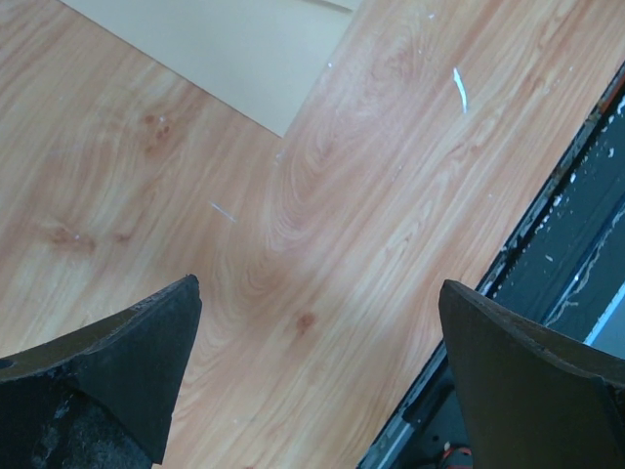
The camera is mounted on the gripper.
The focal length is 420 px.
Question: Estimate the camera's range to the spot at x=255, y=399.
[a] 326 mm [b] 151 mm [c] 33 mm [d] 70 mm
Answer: a

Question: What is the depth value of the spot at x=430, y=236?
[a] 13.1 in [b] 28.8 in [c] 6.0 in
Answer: a

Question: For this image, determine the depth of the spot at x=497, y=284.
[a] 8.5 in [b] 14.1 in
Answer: b

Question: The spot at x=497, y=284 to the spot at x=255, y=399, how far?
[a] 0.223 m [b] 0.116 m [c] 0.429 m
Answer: a

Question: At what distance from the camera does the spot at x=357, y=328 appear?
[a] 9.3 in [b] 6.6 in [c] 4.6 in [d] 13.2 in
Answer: d

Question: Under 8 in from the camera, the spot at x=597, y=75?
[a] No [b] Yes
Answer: a

